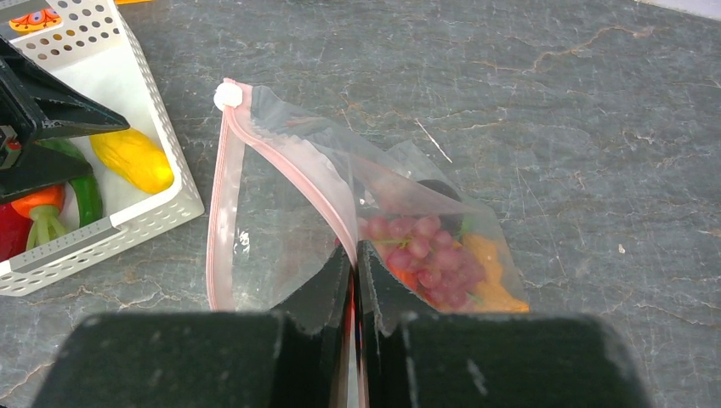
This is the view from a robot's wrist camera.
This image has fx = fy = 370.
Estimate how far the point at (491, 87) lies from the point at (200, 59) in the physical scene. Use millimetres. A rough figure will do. 368 millimetres.
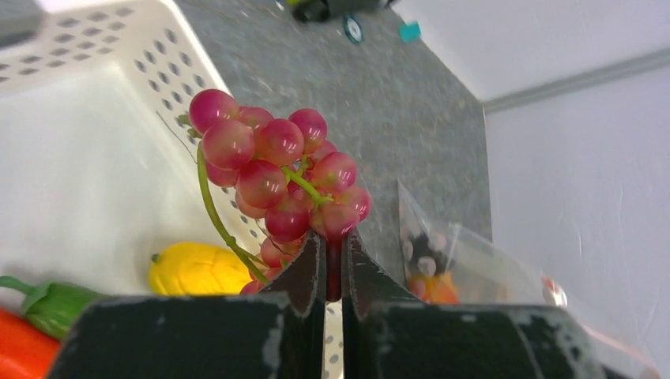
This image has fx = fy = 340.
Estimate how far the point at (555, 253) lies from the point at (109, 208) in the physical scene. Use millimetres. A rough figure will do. 800 millimetres.
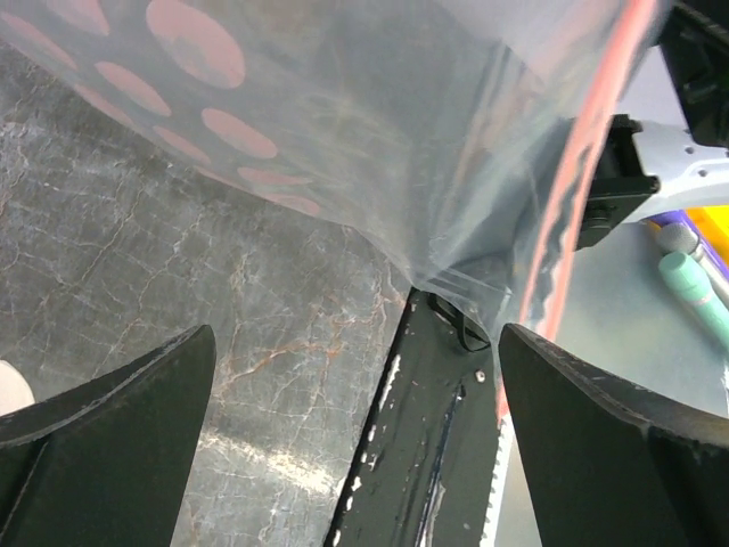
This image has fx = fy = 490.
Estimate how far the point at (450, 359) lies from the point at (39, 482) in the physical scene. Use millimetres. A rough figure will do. 342 millimetres.
